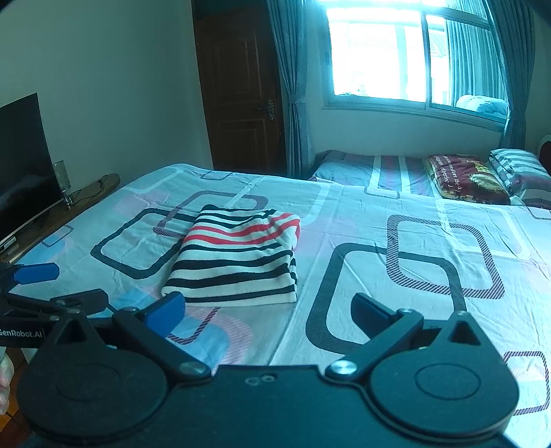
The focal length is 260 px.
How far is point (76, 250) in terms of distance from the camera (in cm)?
57.5

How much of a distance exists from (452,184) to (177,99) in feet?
7.160

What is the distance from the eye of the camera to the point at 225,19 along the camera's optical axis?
5.276 feet

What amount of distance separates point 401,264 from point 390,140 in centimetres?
165.2

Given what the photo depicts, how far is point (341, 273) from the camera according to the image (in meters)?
0.501

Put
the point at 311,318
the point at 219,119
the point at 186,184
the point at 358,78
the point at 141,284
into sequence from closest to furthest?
the point at 311,318 → the point at 141,284 → the point at 186,184 → the point at 358,78 → the point at 219,119

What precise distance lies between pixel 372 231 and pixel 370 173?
1.095m

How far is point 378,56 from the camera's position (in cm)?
155.1

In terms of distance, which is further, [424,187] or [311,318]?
[424,187]

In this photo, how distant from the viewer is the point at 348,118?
1810mm

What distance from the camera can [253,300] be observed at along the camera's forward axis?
17.79 inches

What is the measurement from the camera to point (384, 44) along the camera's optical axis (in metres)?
1.476

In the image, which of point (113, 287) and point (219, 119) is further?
point (219, 119)

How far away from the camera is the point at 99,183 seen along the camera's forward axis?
53.97 inches

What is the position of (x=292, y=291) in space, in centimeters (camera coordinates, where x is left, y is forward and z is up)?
(-3.5, 44.7, -9.5)

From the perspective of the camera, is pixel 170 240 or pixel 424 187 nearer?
pixel 170 240

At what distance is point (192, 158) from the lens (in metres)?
2.234

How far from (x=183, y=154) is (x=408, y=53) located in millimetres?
2139

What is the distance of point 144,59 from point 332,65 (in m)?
1.509

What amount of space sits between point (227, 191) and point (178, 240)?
27.8 cm

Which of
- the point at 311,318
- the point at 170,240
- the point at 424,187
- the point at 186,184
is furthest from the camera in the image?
the point at 424,187

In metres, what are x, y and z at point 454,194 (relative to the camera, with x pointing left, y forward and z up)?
(-1.017, 1.166, 0.244)

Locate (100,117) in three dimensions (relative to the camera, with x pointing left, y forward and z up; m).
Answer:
(1.189, 1.322, 0.823)
